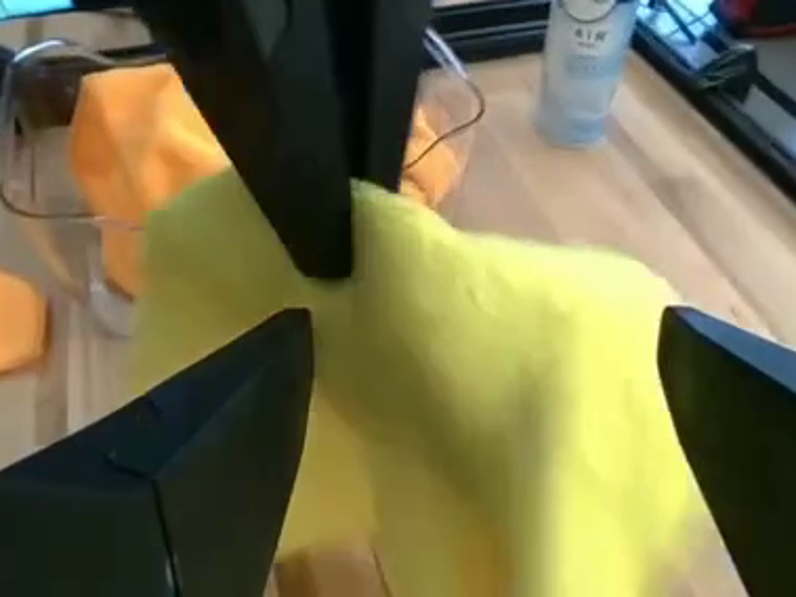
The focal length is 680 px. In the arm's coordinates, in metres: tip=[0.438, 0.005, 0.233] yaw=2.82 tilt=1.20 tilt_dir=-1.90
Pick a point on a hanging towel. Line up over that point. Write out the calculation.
Hanging towel: at (440, 345)
Going straight down, the gripper lands at: (496, 337)
Error right in the image: about -0.009 m
Error up in the image: about -0.002 m
Image right, in the arm's axes = (cos(yaw), sin(yaw)) = (cos(2.82), sin(2.82)) = (-0.949, 0.316)
Image up, in the arm's axes = (-sin(yaw), cos(yaw)) = (-0.316, -0.949)
Move = error right * image right + error up * image up = -0.009 * (-0.949, 0.316) + (-0.002) * (-0.316, -0.949) = (0.009, -0.001) m
Goal = tip + move = (0.438, 0.005) + (0.009, -0.001) = (0.447, 0.004) m
Distance to move = sqrt(0.009^2 + (-0.001)^2) = 0.009 m
Lined up before moving (within 0.02 m)? 0.009 < 0.02, so yes
